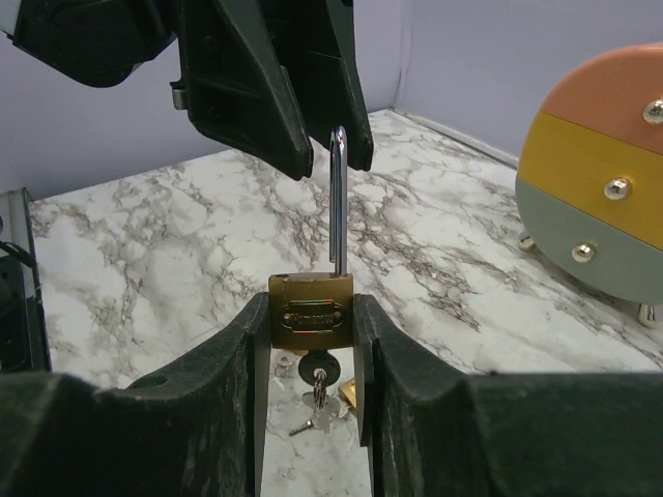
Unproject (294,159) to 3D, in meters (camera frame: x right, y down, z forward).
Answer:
(-0.014, -0.034, 0.152)

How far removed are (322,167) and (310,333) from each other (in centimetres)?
58.5

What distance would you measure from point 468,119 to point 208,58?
713mm

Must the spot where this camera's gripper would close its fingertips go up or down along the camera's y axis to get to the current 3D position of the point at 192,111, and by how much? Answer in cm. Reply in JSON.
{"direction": "up", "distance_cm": 8.3}

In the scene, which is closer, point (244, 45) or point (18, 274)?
point (244, 45)

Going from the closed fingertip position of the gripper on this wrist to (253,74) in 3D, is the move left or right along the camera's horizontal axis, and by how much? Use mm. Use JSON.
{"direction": "left", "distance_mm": 25}

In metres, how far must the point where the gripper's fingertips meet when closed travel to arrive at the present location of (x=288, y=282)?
0.014

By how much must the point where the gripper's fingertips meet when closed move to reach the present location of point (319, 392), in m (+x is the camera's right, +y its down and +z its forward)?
(0.002, 0.036, 0.006)

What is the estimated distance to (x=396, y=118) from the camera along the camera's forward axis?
871 millimetres

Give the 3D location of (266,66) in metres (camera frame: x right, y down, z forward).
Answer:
(-0.025, -0.070, 0.155)

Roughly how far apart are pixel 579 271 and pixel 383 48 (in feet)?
2.074

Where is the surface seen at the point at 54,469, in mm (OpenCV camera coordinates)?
(-25, 20, 36)

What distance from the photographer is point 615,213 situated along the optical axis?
0.393m

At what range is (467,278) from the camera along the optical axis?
48.4cm

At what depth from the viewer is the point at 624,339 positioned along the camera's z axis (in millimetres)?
412

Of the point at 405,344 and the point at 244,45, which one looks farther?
the point at 244,45

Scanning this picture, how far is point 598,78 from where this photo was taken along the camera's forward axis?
1.213ft

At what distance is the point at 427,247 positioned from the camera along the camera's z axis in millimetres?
528

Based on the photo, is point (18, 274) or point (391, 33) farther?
point (391, 33)

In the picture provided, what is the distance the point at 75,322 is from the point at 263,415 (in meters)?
0.396

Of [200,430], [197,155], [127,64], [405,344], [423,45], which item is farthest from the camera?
[423,45]

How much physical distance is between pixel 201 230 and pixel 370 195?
0.254m

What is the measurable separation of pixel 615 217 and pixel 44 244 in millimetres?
675

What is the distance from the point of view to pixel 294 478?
0.309 metres

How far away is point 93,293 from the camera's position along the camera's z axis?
1.522 feet

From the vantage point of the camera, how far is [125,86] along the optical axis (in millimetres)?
641

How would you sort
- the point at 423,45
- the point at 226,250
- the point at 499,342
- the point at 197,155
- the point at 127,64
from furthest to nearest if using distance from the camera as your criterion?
the point at 423,45, the point at 197,155, the point at 226,250, the point at 499,342, the point at 127,64
